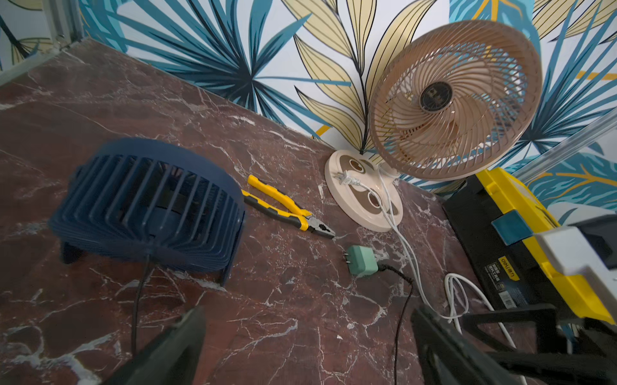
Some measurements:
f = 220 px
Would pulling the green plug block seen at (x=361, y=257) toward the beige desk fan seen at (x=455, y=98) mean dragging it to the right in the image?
Yes.

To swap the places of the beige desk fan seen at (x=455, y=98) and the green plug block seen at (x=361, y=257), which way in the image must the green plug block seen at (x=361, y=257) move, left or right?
Right.

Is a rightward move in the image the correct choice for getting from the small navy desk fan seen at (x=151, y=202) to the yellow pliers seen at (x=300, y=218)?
Yes.

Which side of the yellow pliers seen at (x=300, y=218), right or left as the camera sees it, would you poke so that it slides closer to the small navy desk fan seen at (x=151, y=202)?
Right.

